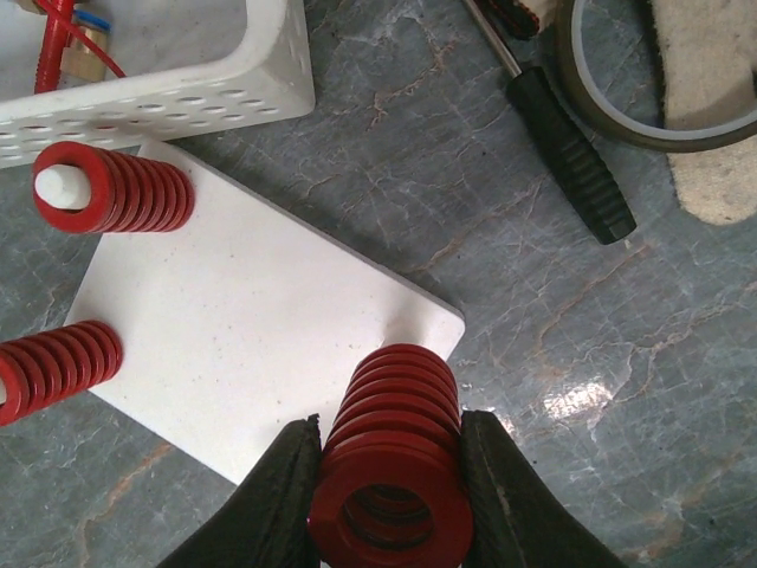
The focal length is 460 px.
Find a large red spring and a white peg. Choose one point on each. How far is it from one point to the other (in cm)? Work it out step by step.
Large red spring: at (396, 414), depth ~ 8.9 cm
White peg: at (60, 187), depth ~ 14.1 cm
Difference in the image plane ~ 11.6 cm
Depth difference = 14.1 - 8.9 = 5.2 cm
Distance = sqrt(difference in the image plane**2 + depth difference**2) = sqrt(11.6**2 + 5.2**2) = 12.7 cm
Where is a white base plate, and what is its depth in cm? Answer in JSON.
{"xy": [260, 320], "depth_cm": 19.9}
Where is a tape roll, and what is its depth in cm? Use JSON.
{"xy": [664, 96], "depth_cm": 17.7}
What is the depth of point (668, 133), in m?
0.164
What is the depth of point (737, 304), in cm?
18.4
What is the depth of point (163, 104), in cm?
13.9
